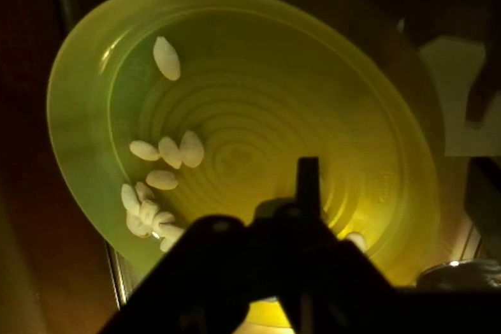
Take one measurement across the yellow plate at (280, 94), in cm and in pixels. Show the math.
Real size ~ 17.0 cm
Opposite edges: (48, 121), (425, 139)
Apparent size = sqrt((425 - 48)**2 + (139 - 121)**2) = 377 px
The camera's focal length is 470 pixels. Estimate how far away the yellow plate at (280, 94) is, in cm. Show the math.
Distance from the camera = focal length * real size / apparent size = 470 * 17.0 / 377 = 21.2 cm
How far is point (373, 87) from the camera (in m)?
0.185
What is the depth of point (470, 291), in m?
0.097
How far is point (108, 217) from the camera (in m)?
0.250
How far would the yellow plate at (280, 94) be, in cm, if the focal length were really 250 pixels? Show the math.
Distance from the camera = focal length * real size / apparent size = 250 * 17.0 / 377 = 11.3 cm
